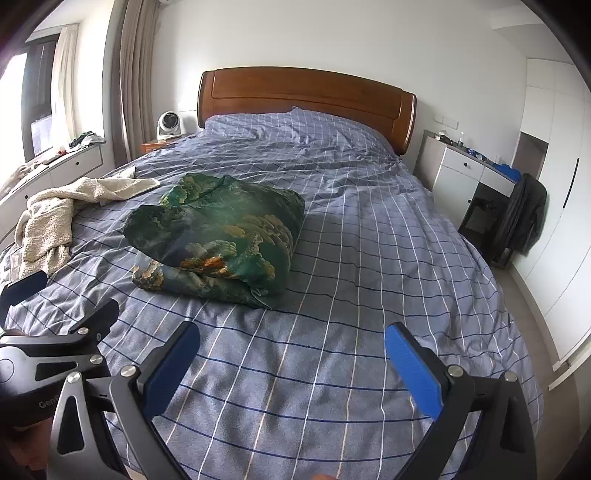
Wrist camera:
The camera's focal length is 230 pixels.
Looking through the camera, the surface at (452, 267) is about 47 centimetres away.
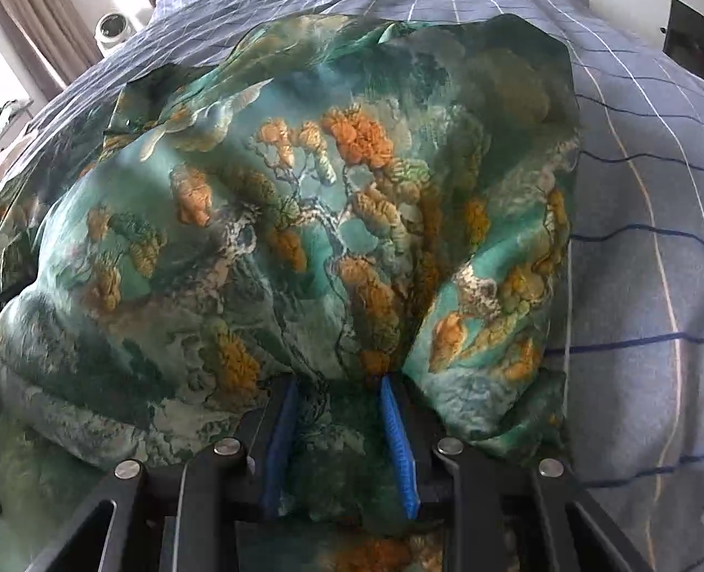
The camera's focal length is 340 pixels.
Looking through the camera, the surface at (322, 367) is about 10 centimetres away.
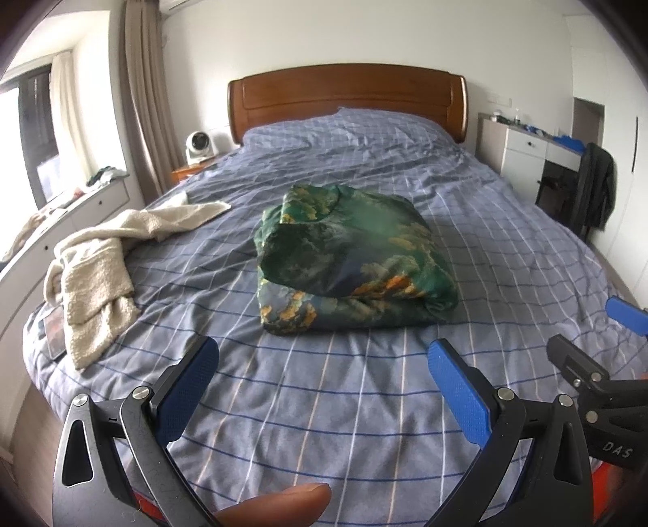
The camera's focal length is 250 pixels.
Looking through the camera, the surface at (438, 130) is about 131 centimetres away.
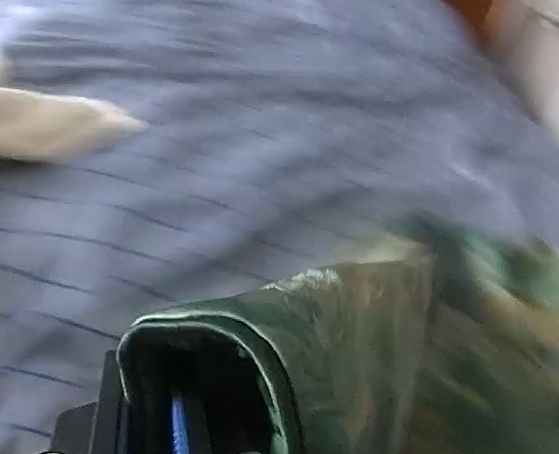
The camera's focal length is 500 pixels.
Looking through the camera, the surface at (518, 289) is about 60 centimetres away.
